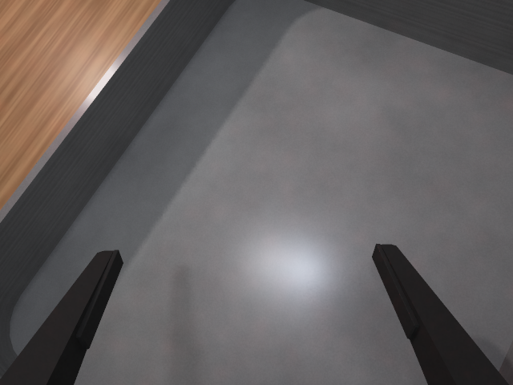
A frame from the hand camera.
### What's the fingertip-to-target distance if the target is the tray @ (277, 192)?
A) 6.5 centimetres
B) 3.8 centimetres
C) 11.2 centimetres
A

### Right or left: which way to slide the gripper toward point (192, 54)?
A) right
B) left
B

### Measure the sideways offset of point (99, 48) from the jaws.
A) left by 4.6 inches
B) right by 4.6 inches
A

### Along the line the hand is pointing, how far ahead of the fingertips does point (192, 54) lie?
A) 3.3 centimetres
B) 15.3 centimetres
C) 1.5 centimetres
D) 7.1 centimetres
B

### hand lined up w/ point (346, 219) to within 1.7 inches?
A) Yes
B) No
B

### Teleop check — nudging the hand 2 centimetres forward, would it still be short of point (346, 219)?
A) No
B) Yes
B

